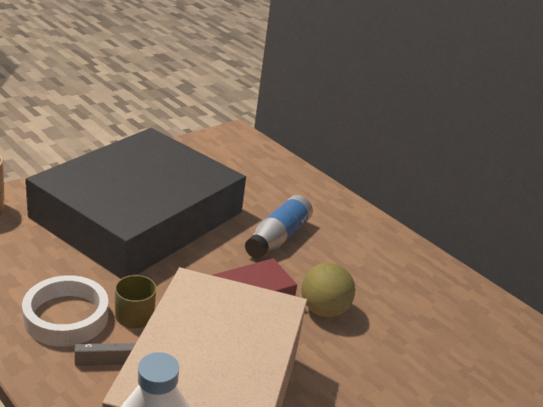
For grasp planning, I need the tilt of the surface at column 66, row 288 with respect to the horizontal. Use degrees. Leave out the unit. 90
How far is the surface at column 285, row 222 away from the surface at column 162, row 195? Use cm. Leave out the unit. 17.2
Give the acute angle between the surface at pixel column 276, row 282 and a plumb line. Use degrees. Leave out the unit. 90
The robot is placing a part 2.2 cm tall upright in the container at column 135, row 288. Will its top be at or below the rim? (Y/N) Y
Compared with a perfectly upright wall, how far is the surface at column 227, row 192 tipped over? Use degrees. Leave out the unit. 0
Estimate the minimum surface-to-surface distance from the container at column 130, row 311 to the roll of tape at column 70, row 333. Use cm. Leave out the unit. 0.8
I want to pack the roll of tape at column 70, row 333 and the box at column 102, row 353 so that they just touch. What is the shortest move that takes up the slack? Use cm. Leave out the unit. 2.1
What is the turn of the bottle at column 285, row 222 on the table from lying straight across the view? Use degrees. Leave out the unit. 60
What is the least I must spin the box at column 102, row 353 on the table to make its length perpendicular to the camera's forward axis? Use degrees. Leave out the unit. 9
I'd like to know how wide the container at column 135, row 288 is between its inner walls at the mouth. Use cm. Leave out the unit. 4.5
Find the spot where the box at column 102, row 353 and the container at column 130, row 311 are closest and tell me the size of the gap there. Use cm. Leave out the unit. 4.6
